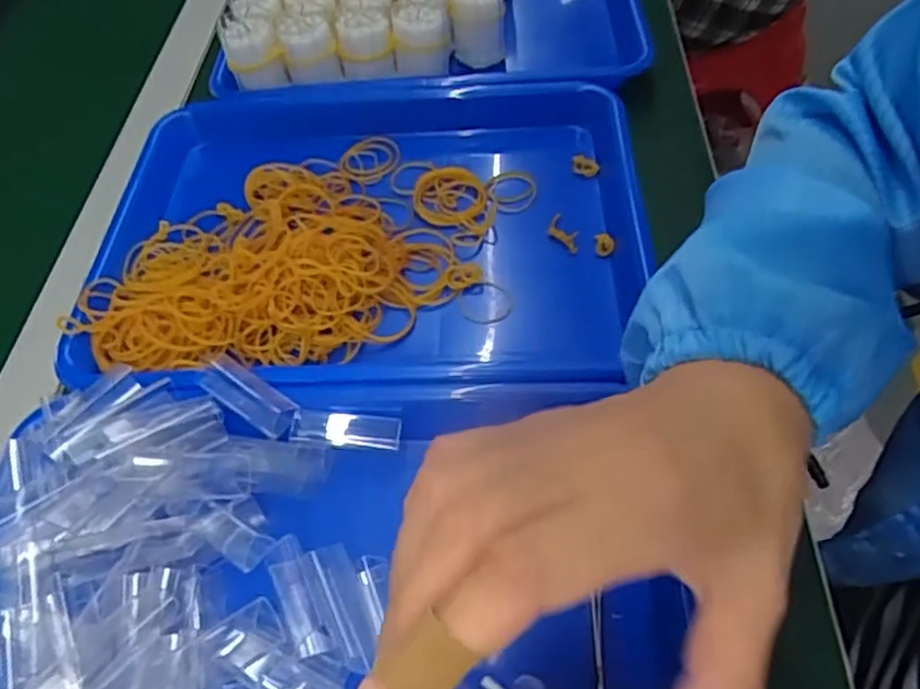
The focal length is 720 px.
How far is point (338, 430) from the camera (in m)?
0.356
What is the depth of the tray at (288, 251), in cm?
47.3
